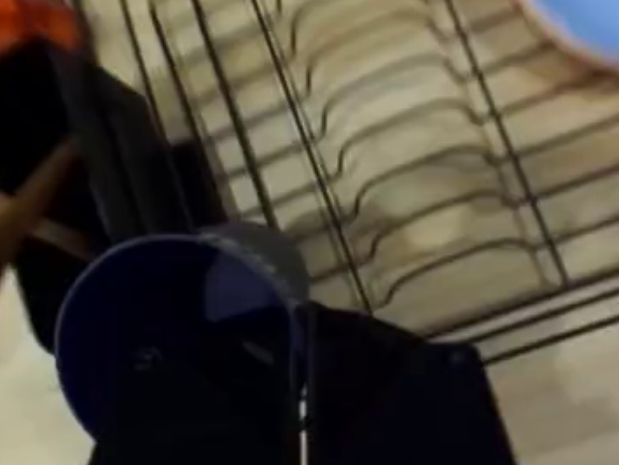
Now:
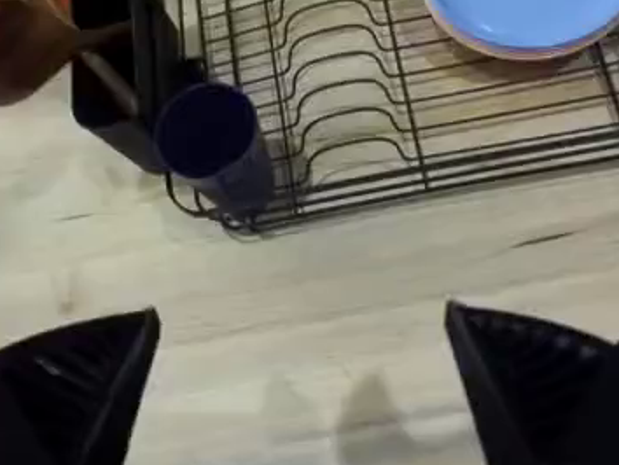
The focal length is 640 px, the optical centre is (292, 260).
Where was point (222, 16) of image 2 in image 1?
[202, 52]
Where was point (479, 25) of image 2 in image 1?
[616, 21]
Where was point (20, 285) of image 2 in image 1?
out of view
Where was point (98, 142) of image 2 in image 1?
hidden
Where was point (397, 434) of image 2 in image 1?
out of view
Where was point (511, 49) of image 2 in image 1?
out of view
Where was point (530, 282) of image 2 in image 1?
out of view
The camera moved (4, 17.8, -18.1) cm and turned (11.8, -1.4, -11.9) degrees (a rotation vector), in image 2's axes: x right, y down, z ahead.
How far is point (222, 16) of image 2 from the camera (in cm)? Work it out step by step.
Same point in image 1: (202, 52)
Lens distortion: small
Without the rotation = (202, 52) rotated by (-11.8, 1.4, 11.9) degrees = (251, 178)
Shift in y = 178 − 16 = 162 px
Pixels from centre = 178 − 260 = -82 px
Depth = (focal length × move down − pixels from centre × move ahead) / shift = (640 × 17.8 − (-82) × (-18.1)) / 162 = (11392 − 1484.2) / 162 = 9907.8 / 162 = 61.2 cm
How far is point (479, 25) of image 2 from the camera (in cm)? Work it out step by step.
Same point in image 1: (616, 21)
Lens distortion: small
Without the rotation = (616, 21) rotated by (-11.8, 1.4, 11.9) degrees = (649, 229)
Shift in y = 229 − 25 = 204 px
Pixels from centre = 229 − 260 = -31 px
Depth = (focal length × move down − pixels from centre × move ahead) / shift = (640 × 17.8 − (-31) × (-18.1)) / 204 = (11392 − 561.1) / 204 = 10830.9 / 204 = 53.1 cm
